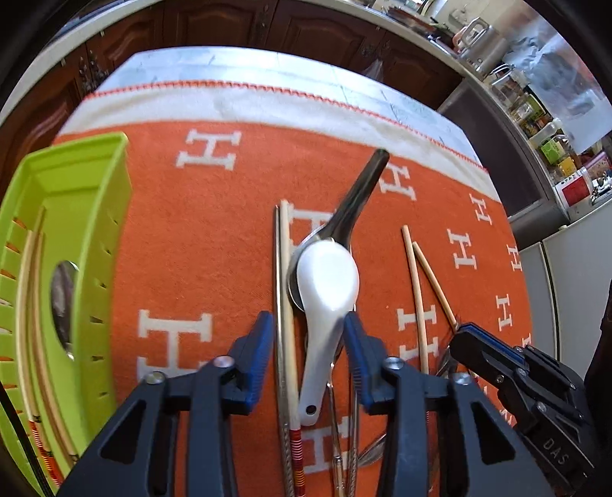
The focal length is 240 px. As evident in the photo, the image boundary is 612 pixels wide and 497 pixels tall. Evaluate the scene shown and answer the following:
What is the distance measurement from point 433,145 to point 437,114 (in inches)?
6.65

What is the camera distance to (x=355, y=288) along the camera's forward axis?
141mm

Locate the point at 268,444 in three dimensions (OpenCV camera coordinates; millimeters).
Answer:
(-22, 111, 108)

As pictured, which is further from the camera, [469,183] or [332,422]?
[469,183]

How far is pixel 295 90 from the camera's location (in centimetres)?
22.6

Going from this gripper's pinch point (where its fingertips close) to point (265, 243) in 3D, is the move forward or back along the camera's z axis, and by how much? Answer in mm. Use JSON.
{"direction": "forward", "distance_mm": 20}

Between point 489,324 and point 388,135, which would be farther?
point 388,135

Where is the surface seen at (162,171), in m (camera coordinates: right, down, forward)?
(-0.106, -0.066, 0.143)

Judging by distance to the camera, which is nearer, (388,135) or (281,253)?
(281,253)

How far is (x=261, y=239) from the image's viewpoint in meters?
0.151

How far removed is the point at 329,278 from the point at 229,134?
14.5cm

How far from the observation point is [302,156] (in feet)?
0.607

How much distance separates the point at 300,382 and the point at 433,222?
194mm

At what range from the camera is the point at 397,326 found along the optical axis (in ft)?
0.526

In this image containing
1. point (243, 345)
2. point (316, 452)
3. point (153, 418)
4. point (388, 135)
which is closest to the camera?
point (153, 418)

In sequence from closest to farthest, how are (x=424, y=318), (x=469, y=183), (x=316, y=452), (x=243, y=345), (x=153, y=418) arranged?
1. (x=153, y=418)
2. (x=243, y=345)
3. (x=316, y=452)
4. (x=424, y=318)
5. (x=469, y=183)

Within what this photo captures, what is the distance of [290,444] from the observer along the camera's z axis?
109 millimetres

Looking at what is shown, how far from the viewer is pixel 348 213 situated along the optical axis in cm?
15.6

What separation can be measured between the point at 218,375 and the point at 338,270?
0.313 ft

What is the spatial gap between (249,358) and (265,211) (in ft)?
0.342

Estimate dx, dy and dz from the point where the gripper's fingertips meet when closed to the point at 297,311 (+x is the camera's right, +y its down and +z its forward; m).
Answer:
(-0.004, -0.003, 0.012)

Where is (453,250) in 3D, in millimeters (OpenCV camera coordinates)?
(155, -10, 210)

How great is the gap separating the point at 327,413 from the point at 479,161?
0.503 m

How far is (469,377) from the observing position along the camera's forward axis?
0.061 metres

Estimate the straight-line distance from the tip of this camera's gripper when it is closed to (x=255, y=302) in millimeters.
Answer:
31

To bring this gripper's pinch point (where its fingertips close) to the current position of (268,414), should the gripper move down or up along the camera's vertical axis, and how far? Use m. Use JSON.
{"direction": "down", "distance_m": 0.056}

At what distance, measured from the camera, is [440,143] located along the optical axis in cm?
28.8
